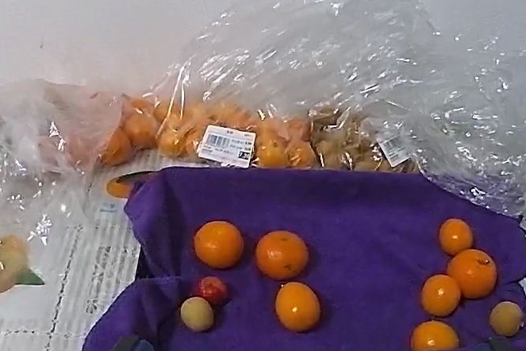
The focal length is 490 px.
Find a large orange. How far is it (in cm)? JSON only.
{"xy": [280, 251], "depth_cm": 38.3}
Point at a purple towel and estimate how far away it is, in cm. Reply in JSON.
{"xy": [368, 229], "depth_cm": 45.1}
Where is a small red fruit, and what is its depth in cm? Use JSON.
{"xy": [213, 291], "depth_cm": 35.7}
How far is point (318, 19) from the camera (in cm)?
50.6
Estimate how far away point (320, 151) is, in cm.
51.8
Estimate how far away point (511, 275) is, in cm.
40.2
